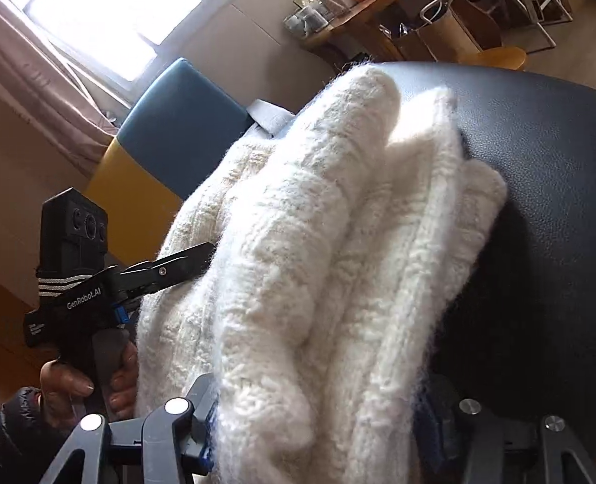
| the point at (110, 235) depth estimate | 110 cm |
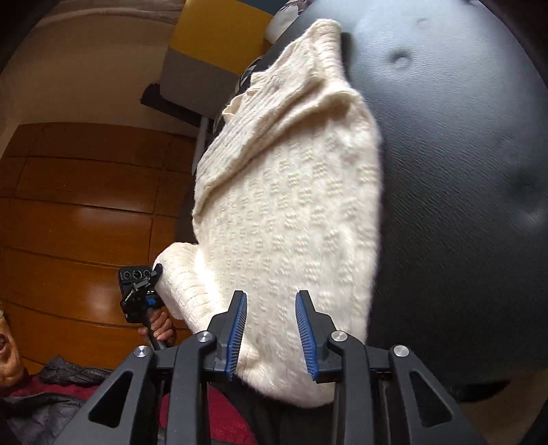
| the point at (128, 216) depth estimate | 125 cm |
